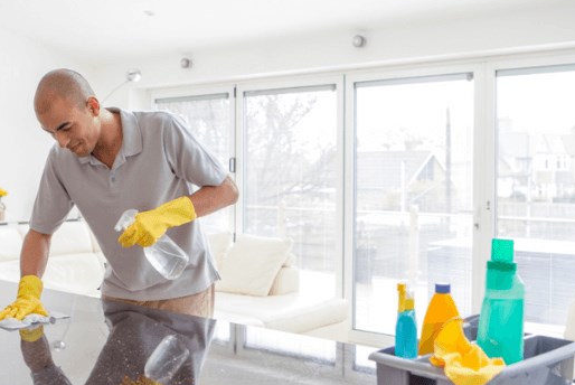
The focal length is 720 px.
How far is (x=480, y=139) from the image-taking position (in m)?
4.96

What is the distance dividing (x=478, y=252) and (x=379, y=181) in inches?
36.2

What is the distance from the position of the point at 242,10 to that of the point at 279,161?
140 centimetres

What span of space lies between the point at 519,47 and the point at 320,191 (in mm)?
1905

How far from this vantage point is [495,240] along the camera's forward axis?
3.52 ft

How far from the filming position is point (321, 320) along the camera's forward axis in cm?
478

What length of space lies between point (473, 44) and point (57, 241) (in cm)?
334

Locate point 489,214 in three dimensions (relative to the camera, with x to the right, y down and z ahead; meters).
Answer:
(1.35, 0.15, 4.91)

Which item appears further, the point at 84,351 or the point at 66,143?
the point at 66,143

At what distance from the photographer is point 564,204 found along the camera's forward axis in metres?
4.73

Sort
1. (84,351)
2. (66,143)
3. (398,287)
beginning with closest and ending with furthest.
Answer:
(398,287), (84,351), (66,143)

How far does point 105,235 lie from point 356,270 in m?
3.70

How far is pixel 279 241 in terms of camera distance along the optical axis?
512 cm

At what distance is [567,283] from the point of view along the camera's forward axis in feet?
15.5

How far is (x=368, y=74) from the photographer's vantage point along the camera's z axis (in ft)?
17.7

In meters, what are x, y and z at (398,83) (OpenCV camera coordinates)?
(0.82, -0.80, 5.34)

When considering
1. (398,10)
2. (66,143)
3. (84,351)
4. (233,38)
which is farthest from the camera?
(233,38)

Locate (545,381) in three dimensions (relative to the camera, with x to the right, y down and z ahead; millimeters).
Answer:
(363, 266, 1040)

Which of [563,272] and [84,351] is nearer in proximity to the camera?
[84,351]

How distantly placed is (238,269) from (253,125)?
1513 millimetres

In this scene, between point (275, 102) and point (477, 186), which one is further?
point (275, 102)

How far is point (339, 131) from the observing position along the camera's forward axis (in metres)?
5.59

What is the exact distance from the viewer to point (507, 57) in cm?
481
